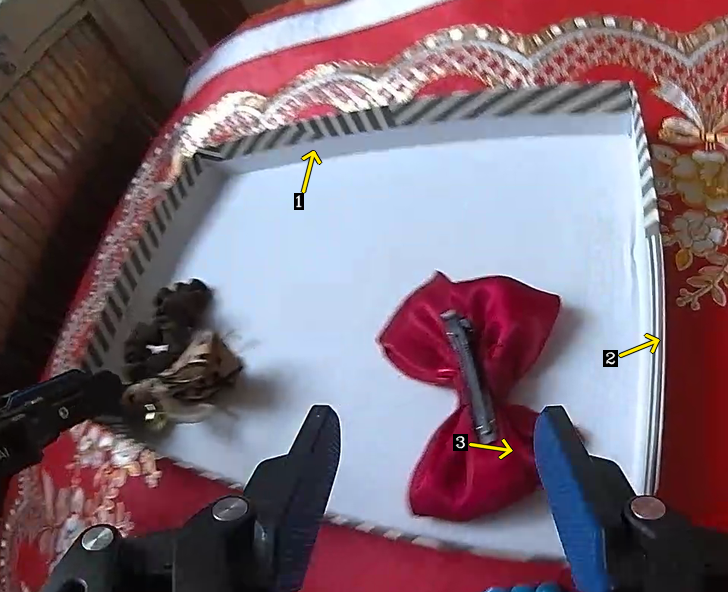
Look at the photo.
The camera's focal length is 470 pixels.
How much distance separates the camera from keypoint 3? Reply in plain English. Looking through the camera, keypoint 3 is about 15.2 cm away.
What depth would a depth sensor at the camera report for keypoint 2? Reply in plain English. From where the picture was taken, keypoint 2 is about 13.8 cm away.
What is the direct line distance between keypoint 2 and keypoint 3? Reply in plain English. The actual distance between keypoint 2 and keypoint 3 is close to 6.5 cm.
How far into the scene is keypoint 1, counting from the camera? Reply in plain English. The distance from the camera to keypoint 1 is 32.5 cm.
